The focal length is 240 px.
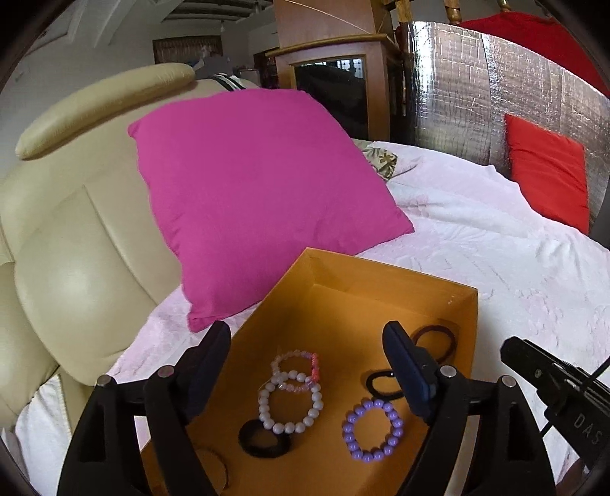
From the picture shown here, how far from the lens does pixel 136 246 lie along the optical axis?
0.924ft

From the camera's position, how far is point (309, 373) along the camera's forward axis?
0.214 metres

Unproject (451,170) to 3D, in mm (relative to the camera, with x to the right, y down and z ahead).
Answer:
(343, -213, 437)

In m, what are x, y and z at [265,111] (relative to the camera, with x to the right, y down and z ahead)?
(-0.060, -0.234, 0.306)

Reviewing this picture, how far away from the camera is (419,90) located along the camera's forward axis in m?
0.647

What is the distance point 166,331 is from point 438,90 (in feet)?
3.538

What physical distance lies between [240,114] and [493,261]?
46.4 centimetres

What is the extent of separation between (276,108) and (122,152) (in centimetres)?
30.3

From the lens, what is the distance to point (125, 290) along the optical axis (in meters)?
0.266

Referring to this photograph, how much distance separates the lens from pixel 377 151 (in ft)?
1.408

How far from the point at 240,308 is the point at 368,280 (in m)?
0.159

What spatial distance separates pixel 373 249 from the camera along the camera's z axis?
362 mm

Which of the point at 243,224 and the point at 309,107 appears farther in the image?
the point at 309,107

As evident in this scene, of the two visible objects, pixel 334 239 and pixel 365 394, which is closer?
pixel 365 394

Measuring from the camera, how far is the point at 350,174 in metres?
0.339

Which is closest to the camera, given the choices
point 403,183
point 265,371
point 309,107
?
point 265,371

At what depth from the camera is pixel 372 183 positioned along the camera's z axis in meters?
0.361

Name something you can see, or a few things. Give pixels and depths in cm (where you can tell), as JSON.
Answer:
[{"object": "wooden cabinet", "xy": [336, 80], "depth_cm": 62.4}, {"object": "red cushion", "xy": [545, 179]}, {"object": "dark brown band", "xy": [439, 338]}, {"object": "black hair tie", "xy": [381, 382]}, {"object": "open orange box", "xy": [385, 279], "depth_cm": 24.3}, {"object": "pink bead bracelet", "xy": [301, 364]}]
